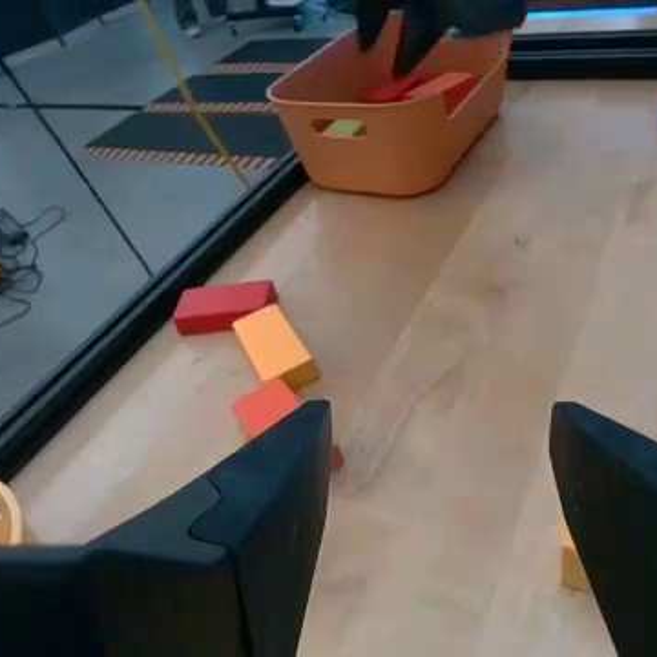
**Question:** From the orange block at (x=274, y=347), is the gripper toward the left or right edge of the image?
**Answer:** right

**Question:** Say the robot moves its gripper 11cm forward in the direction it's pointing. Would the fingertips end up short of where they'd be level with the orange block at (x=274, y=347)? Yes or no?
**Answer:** yes

